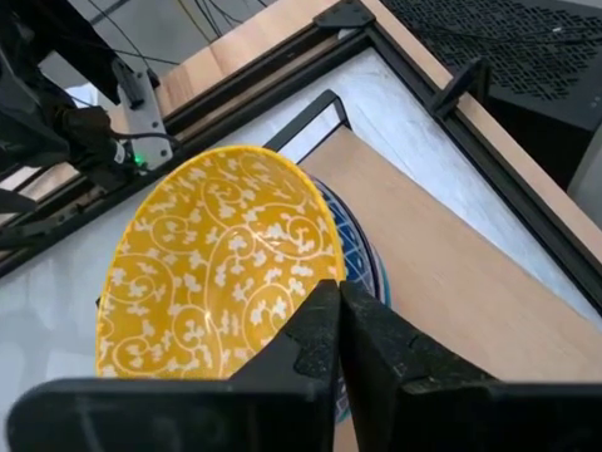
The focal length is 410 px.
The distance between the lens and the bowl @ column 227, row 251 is 0.19m.
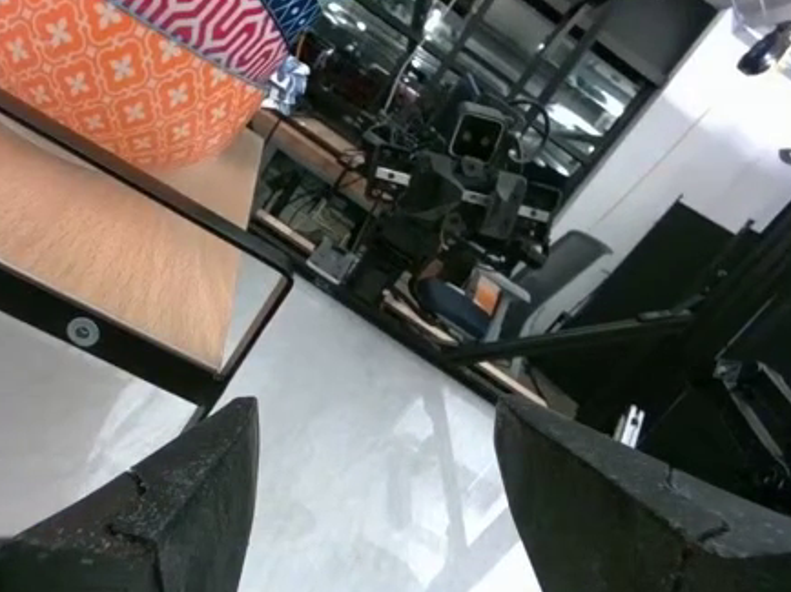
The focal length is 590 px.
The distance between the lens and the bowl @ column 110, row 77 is 0.18m.
